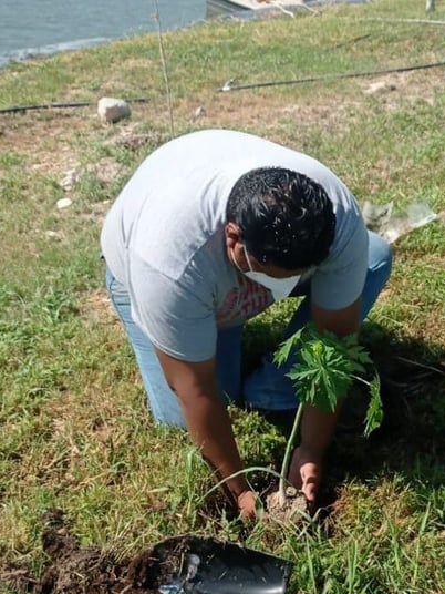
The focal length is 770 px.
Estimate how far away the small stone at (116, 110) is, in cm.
646.9
